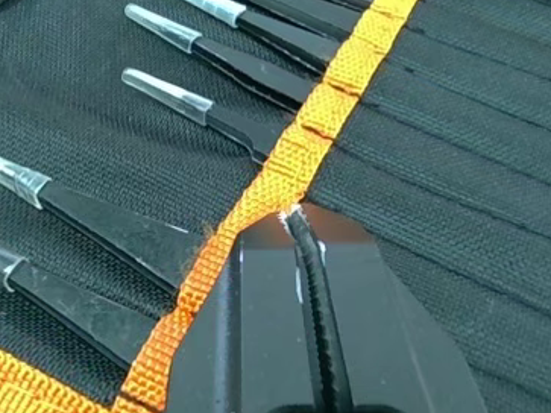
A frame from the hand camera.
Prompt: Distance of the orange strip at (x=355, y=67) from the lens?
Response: 135mm.

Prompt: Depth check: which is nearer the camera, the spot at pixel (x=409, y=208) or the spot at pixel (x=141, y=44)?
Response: The spot at pixel (x=409, y=208).

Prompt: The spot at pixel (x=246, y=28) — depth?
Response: 144mm.

